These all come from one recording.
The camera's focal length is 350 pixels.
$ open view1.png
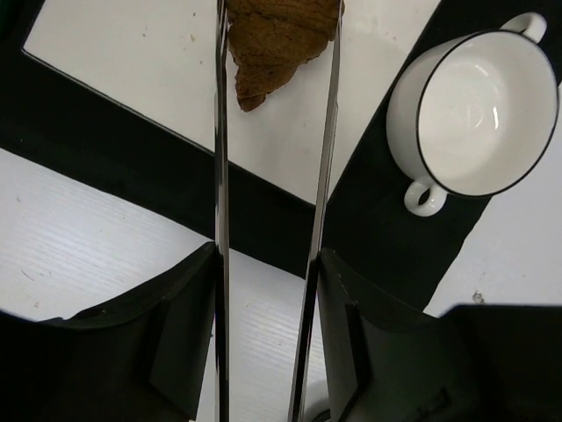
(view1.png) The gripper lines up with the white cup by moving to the right.
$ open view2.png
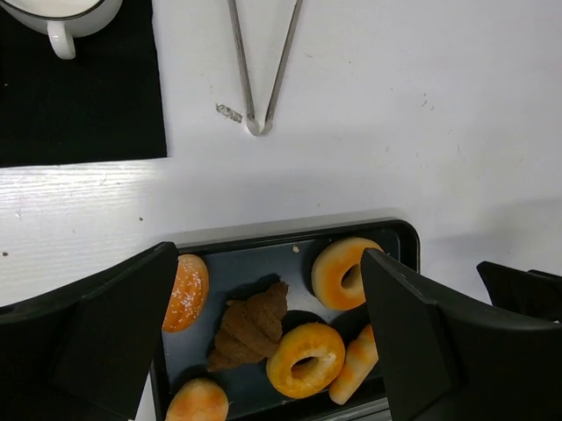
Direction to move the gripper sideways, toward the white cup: left.
